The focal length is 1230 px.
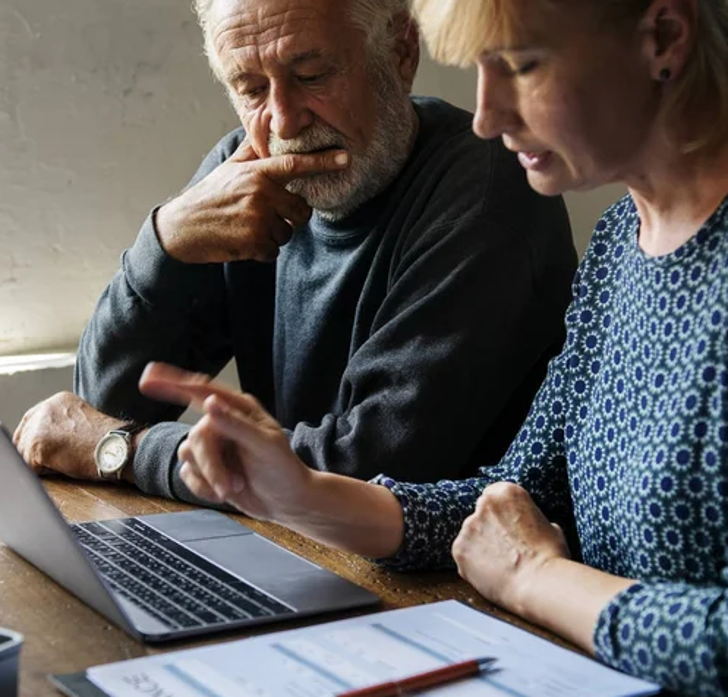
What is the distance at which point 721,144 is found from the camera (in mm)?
1097

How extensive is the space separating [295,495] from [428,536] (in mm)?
148

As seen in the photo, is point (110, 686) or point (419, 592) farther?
point (419, 592)

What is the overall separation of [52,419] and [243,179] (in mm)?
440

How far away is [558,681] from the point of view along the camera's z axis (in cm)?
92

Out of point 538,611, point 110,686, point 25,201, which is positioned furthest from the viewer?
point 25,201

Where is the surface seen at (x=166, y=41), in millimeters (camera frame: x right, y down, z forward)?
(-410, -636, 2550)

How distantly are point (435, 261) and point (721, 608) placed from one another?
78 cm

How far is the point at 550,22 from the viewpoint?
1057 millimetres

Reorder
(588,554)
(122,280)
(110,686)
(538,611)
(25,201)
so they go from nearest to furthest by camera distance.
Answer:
(110,686), (538,611), (588,554), (122,280), (25,201)

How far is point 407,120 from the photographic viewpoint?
1793 millimetres

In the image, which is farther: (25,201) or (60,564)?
(25,201)

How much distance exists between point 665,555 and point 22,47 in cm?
176

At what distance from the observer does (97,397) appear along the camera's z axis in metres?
1.92

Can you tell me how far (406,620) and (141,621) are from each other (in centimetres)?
22

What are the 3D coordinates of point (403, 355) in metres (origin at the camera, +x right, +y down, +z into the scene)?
(0.05, 0.01, 1.55)

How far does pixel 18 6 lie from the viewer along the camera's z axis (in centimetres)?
236

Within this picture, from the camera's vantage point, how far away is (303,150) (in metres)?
1.78

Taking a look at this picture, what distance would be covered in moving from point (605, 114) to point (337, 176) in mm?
703

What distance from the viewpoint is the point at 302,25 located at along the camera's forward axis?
170 cm

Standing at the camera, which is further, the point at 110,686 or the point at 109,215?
the point at 109,215

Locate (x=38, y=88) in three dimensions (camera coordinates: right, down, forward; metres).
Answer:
(-0.64, -0.51, 2.41)

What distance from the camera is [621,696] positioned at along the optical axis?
35.4 inches
